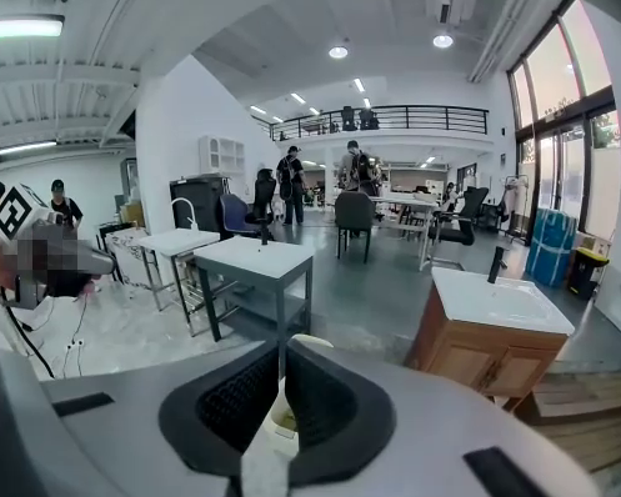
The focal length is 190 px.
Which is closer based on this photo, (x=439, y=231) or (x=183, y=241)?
(x=183, y=241)

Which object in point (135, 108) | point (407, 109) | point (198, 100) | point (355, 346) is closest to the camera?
point (355, 346)

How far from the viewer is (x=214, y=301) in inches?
67.73

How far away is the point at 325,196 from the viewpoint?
232.84 inches

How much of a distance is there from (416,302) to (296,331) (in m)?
0.960

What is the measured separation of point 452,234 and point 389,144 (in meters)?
4.951

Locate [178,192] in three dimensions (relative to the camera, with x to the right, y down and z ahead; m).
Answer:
(-1.496, -0.652, 1.806)

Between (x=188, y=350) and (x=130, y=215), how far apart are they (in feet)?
7.967

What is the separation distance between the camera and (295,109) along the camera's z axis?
228.83 inches

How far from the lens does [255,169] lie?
420.1 centimetres

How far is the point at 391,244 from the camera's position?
9.511 ft

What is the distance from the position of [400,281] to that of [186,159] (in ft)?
11.881

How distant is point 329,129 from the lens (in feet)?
19.580

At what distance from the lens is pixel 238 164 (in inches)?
141.57

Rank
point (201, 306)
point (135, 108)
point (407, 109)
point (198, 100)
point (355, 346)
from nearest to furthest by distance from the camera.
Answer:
point (355, 346), point (201, 306), point (135, 108), point (198, 100), point (407, 109)

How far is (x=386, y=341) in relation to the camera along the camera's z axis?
1.104 meters

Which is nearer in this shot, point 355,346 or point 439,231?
point 355,346

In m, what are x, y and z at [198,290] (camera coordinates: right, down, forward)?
(-1.095, 0.414, 1.630)

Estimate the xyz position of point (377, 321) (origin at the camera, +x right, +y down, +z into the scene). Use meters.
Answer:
(0.460, 0.485, 1.207)

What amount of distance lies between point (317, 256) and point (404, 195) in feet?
4.043

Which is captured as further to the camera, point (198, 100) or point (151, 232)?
point (198, 100)

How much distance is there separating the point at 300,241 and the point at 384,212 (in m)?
4.018

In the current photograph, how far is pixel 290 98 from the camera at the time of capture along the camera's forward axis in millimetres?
5548
